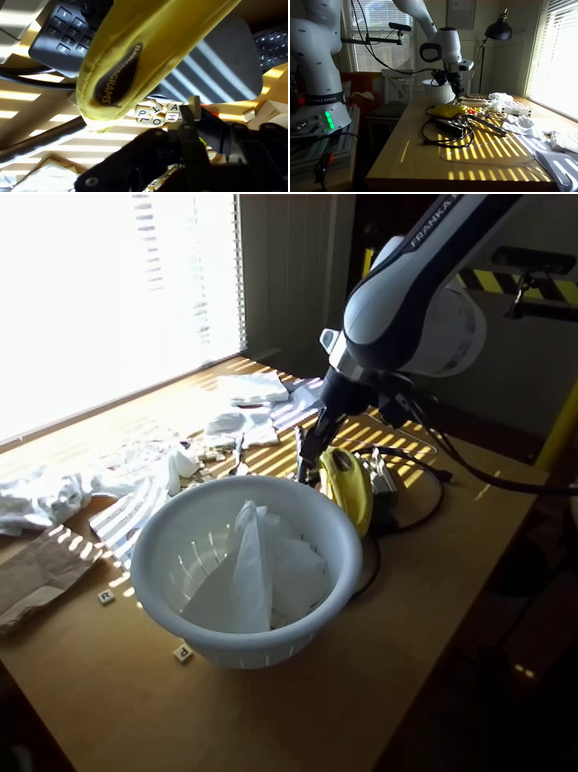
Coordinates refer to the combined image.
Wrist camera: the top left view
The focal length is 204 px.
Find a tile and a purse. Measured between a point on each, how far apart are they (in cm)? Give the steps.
Tile: pixel (195, 108), depth ~ 15.3 cm
Purse: pixel (156, 47), depth ~ 14.8 cm
Offset across the image ~ 5.3 cm
Depth offset = 15.3 - 14.8 = 0.5 cm
Distance = sqrt(offset across the image**2 + depth offset**2) = sqrt(5.3**2 + 0.5**2) = 5.3 cm
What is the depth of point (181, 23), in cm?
14.4
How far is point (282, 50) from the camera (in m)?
0.235
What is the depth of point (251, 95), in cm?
21.1
